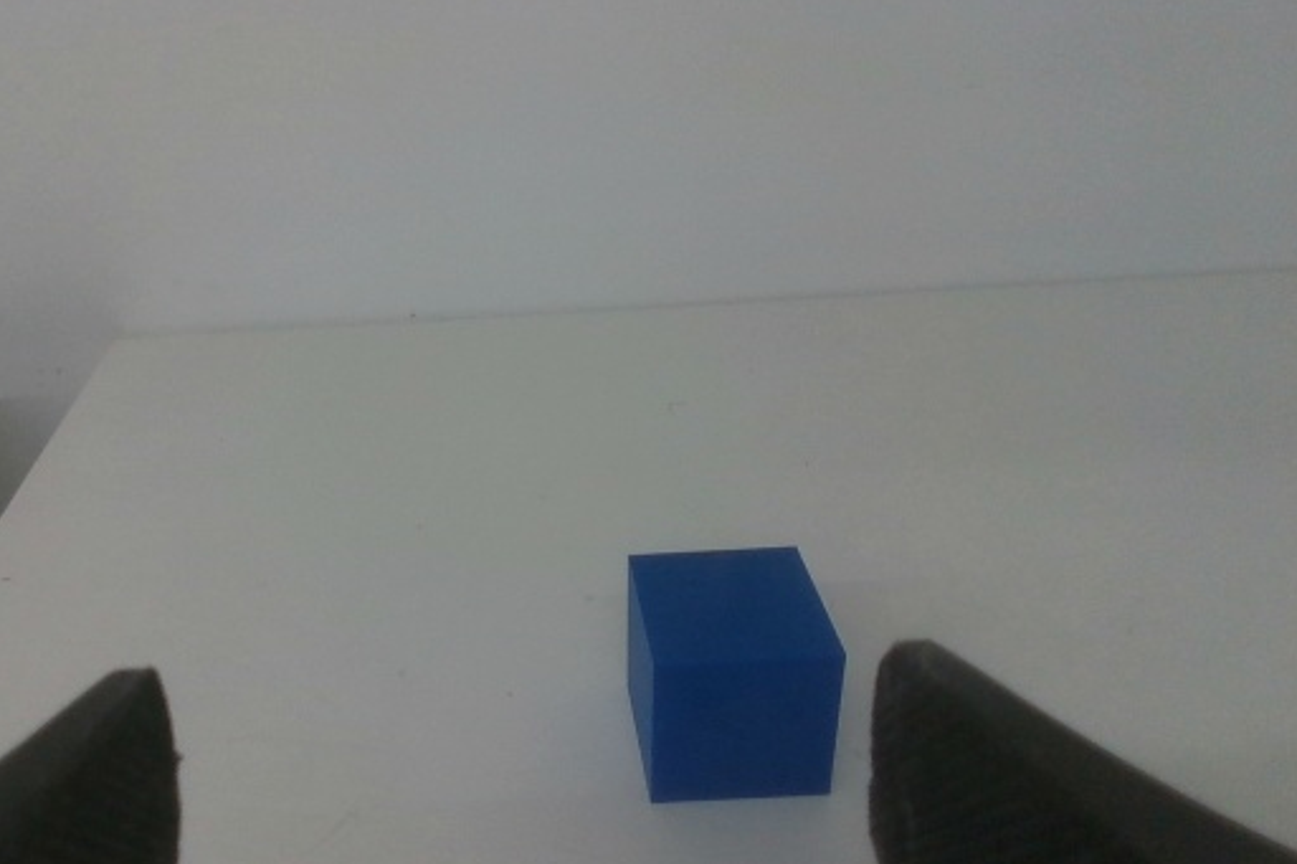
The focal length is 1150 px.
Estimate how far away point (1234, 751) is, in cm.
32.6
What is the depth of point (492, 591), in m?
0.414
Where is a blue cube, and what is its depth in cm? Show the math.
Pixel: (735, 657)
Endpoints: (730, 550), (743, 795)
Size in the image = √((743 − 730)² + (795 − 550)²) = 245 px
Physical size ≈ 6.8 cm
Distance from the camera = focal length × physical size / size in the image = 1150 × 6.8 / 245 = 31.9 cm
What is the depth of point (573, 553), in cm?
43.1
